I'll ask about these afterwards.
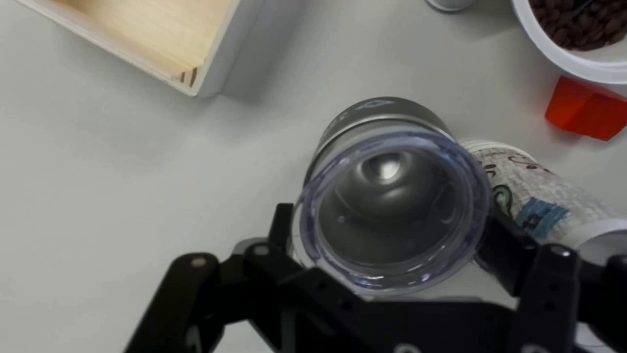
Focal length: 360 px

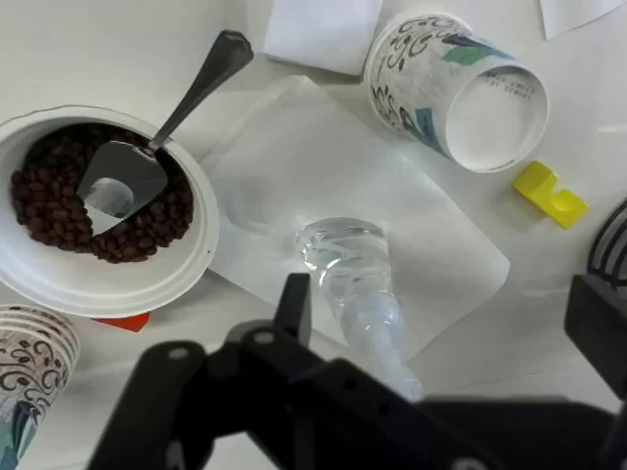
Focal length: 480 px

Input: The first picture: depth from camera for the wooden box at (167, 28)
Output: 0.253 m
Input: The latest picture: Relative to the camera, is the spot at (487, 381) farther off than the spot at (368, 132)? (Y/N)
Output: Y
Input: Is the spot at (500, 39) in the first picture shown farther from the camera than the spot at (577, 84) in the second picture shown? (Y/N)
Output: N
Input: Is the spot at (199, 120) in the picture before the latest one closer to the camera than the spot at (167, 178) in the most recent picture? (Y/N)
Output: Y
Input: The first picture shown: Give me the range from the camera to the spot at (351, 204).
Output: 0.185 m
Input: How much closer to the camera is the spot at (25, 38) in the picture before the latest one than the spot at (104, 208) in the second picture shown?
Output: 0.105 m
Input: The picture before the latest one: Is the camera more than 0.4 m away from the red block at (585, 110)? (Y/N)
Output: N
